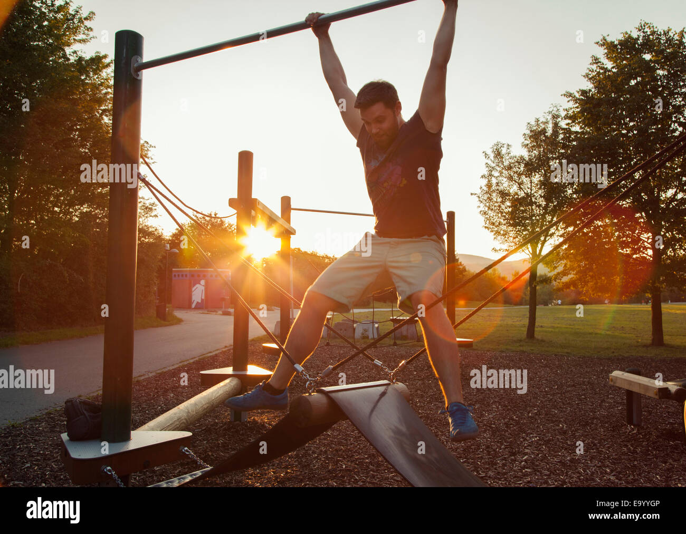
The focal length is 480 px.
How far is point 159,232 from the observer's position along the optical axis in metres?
22.0

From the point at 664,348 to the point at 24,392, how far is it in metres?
14.9

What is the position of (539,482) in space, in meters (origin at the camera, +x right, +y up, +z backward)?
(1.46, -1.60, -3.60)

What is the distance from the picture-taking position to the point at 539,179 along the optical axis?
1558 cm

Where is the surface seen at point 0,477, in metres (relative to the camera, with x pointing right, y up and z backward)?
(-2.45, -1.50, -3.46)

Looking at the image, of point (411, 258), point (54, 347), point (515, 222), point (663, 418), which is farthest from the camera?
point (515, 222)

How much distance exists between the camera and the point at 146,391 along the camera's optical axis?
6.72m

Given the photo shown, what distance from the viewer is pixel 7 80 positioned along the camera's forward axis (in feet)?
46.1

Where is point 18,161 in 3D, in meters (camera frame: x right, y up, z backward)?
(-9.64, 3.14, -14.40)

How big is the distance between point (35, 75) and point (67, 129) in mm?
1945

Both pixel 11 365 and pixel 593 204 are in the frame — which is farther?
pixel 593 204

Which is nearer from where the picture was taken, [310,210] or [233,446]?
[233,446]

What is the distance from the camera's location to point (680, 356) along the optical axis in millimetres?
11602

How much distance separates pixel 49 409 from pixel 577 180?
43.9 ft

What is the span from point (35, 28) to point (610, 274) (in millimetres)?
18534

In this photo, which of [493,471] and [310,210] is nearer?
[493,471]

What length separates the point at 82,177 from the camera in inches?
154

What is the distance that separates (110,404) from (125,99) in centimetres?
187

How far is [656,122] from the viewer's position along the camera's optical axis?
12.1 metres

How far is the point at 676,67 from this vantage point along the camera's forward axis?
1237cm

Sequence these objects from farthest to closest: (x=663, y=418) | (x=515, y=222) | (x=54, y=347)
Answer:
(x=515, y=222), (x=54, y=347), (x=663, y=418)

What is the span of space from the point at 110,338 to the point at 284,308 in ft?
14.2

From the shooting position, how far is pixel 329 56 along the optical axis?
3234 mm
